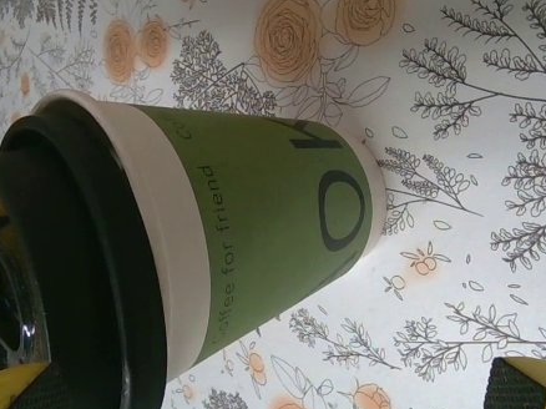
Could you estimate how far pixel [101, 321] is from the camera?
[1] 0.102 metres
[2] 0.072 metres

[1] 0.102 metres

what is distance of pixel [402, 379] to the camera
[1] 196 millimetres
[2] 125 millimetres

[1] 196 millimetres

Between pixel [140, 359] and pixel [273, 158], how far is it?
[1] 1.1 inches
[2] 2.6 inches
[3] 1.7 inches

[2] 2.6 inches

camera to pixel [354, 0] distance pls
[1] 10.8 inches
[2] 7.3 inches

[2] 7.3 inches

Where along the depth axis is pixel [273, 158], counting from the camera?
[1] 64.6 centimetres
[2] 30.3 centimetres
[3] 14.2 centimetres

[3] 14.2 centimetres

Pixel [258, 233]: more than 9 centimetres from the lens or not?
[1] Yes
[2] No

[1] Yes

